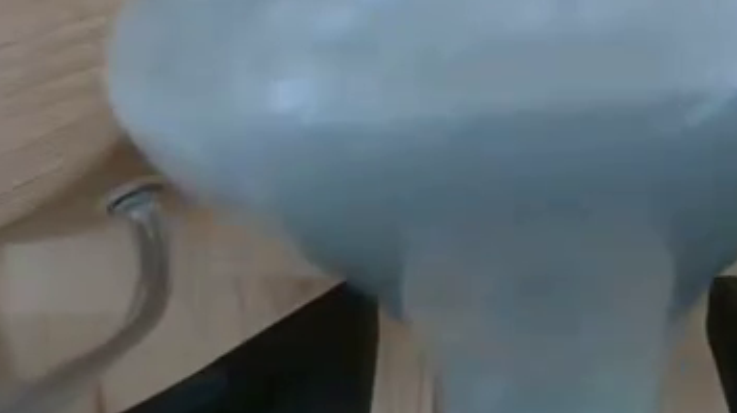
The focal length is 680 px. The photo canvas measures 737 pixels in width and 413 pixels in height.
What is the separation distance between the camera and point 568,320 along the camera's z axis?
0.12 metres

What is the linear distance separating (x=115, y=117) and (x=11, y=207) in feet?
0.08

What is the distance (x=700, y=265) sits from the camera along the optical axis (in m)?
0.12

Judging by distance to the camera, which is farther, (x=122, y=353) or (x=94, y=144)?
(x=122, y=353)

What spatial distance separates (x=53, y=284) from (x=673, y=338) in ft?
0.40

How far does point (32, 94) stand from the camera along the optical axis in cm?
12.3

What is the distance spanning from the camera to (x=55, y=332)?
147mm

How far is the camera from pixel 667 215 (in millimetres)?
115

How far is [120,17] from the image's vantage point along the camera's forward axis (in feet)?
0.39

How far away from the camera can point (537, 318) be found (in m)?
0.12

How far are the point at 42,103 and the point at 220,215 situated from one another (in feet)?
0.11

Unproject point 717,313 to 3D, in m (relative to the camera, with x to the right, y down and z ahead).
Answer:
(0.053, 0.017, 0.097)

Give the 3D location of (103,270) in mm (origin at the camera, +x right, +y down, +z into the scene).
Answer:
(-50, 12, 140)

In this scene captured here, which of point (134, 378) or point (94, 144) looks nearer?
point (94, 144)

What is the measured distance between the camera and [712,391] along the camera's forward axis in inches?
4.65

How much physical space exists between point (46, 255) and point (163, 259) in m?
0.03

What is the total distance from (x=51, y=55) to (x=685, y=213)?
112 mm

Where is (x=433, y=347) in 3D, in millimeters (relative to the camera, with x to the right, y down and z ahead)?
(12, 26, 123)

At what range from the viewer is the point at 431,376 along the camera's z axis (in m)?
0.12

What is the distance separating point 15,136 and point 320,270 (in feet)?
0.18

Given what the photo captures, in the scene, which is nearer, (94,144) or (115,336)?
(94,144)
